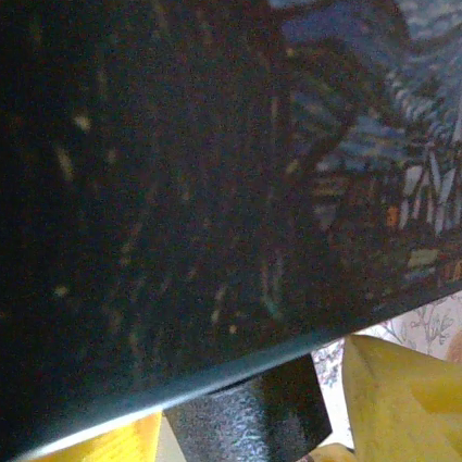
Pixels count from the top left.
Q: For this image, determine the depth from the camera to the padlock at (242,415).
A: ~2.9 inches
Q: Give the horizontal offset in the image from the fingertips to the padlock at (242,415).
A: 0.1 inches to the left
